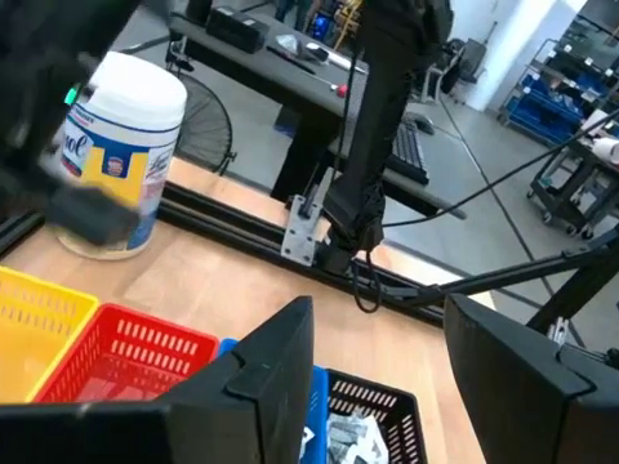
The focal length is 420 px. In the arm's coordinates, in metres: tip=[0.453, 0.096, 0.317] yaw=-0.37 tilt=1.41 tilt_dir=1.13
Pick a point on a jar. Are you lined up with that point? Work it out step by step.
Jar: pixel (119, 148)
Going straight down, the gripper lands: below the picture
Error right in the picture ≈ -0.181 m
Error up in the picture ≈ 0.306 m
Picture right, in the arm's axes = (cos(yaw), sin(yaw)) = (cos(-0.37), sin(-0.37)) = (0.932, -0.362)
Picture up, in the arm's axes = (-sin(yaw), cos(yaw)) = (0.362, 0.932)
Move = error right · picture right + error up · picture up = -0.181 · (0.932, -0.362) + 0.306 · (0.362, 0.932) = (-0.058, 0.351) m
Goal = tip + move = (0.453, 0.096) + (-0.058, 0.351) = (0.395, 0.447) m
Distance to move = √((-0.058)² + 0.351²) = 0.356 m
Lined up (within 0.02 m)? 0.356 ≥ 0.02, so no
